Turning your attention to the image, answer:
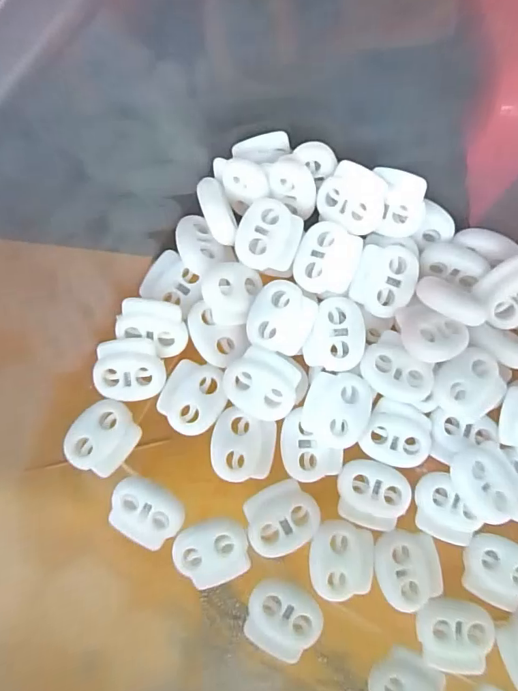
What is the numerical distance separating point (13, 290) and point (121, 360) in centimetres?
10.2

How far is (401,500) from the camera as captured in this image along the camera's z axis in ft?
0.447

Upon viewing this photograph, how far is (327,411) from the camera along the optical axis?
5.24 inches

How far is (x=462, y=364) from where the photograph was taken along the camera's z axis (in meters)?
0.135

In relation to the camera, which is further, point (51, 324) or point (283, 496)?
point (51, 324)

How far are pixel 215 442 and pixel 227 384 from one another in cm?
1.8

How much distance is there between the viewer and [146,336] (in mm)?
140

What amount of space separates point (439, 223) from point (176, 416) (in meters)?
0.101

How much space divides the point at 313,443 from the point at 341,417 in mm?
13

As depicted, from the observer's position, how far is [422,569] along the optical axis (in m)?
0.133

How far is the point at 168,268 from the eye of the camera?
145 millimetres

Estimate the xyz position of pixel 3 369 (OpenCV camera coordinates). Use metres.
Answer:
(-0.114, 0.011, 0.204)

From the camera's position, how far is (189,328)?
14.0 cm

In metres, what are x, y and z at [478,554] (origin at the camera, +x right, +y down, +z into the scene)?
(0.065, 0.062, 0.135)

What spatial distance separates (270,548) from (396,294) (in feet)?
0.274

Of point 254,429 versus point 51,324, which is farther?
point 51,324

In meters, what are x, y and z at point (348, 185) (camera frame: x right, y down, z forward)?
(0.027, -0.049, 0.140)

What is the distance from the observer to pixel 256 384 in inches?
5.27

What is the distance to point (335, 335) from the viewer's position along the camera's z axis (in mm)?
136

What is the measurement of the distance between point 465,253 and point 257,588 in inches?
4.71

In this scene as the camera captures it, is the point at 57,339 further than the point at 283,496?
Yes
